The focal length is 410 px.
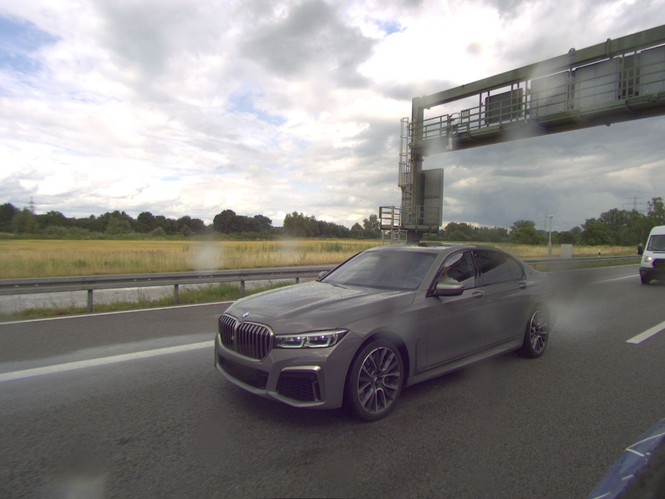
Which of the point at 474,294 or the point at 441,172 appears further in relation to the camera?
the point at 441,172

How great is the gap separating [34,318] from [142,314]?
6.41ft

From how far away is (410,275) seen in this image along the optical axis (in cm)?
582

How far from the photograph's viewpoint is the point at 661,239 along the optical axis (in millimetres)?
18583

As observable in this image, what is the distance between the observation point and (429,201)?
75.8 feet

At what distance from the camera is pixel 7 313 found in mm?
8712

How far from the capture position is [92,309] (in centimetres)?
896

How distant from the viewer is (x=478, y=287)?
4719mm

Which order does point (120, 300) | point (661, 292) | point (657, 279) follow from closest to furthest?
point (120, 300) < point (661, 292) < point (657, 279)

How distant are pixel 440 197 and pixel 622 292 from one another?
10.3 meters

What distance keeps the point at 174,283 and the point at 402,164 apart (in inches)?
601

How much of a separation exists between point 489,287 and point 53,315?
8029mm

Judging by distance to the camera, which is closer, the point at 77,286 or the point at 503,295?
the point at 503,295

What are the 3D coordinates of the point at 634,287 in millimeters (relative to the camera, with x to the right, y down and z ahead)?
(10528, 1265, 15129)

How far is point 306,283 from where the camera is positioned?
4971mm

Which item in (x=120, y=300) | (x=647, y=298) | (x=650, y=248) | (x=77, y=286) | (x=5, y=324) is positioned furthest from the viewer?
(x=650, y=248)

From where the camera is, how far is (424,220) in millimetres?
23348

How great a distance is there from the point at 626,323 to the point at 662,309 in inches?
106

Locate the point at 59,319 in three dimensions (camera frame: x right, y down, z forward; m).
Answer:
(-5.11, 1.27, 7.46)

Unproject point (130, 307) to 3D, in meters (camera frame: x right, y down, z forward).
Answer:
(-4.54, 1.25, 9.03)

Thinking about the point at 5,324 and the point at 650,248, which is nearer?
the point at 5,324

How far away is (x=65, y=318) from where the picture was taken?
761cm

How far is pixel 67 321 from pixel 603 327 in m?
9.68
